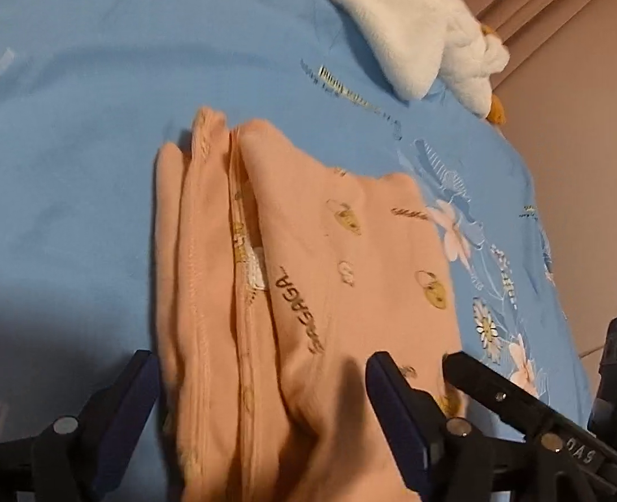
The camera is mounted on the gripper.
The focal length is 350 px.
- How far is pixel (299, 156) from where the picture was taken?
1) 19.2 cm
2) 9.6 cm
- 1)
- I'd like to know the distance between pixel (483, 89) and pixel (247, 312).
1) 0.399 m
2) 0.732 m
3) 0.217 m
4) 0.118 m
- 2)
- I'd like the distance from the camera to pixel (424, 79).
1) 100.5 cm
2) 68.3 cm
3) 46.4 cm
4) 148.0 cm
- 3)
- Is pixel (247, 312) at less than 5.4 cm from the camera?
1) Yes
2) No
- 2)
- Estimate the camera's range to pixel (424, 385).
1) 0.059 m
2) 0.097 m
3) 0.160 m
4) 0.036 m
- 3)
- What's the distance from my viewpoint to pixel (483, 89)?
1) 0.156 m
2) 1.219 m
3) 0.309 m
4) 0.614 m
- 4)
